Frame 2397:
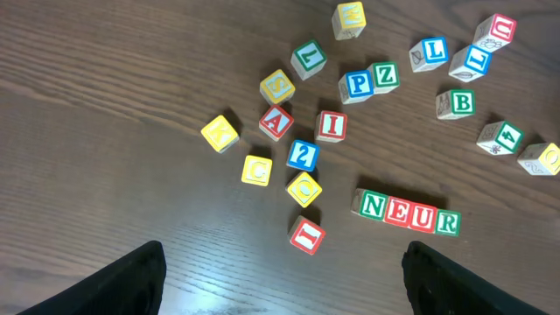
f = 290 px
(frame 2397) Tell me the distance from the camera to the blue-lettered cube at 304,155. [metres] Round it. 0.32 m
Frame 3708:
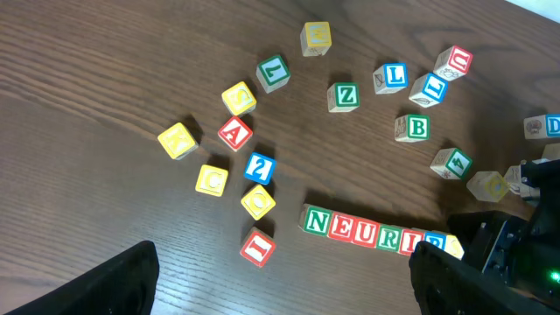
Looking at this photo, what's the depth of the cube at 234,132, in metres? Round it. 0.32 m
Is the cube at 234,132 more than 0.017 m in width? yes
